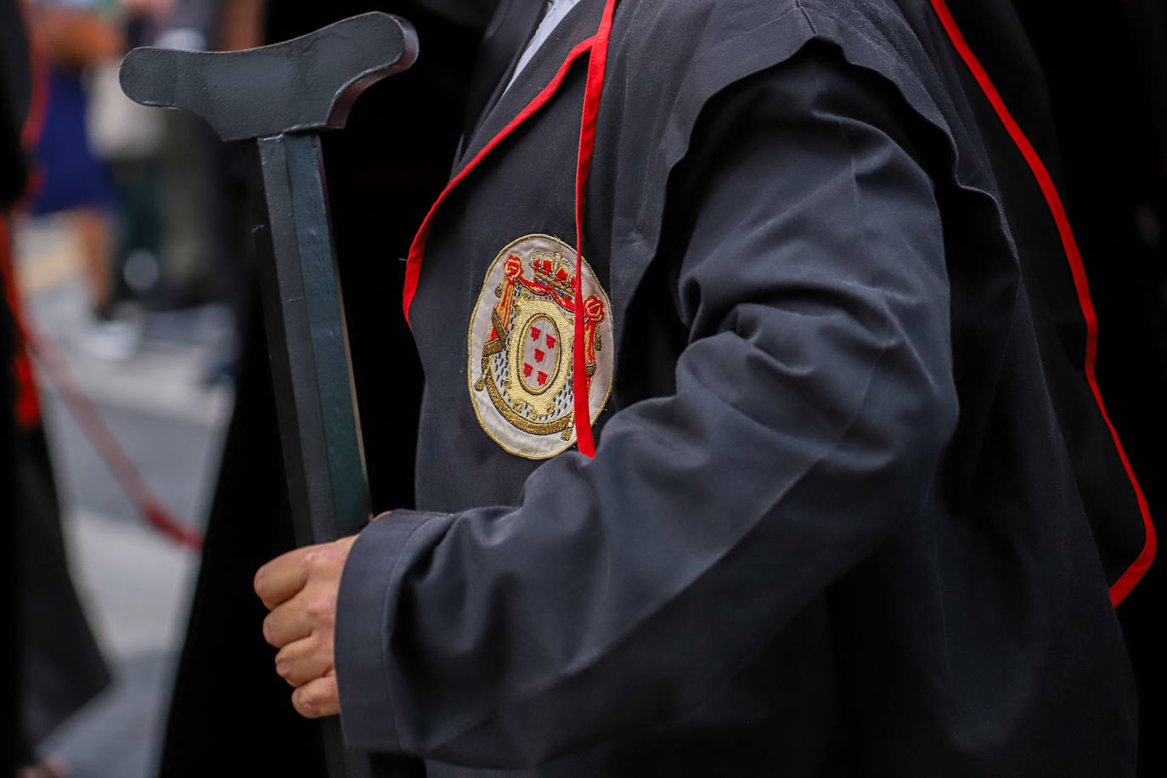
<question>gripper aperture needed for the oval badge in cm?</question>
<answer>8.2</answer>
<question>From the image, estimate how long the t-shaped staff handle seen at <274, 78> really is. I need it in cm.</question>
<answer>16.2</answer>
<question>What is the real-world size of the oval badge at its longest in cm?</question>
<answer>12.7</answer>
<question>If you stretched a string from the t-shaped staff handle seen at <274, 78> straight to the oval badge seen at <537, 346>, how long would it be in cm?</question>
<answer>21.1</answer>
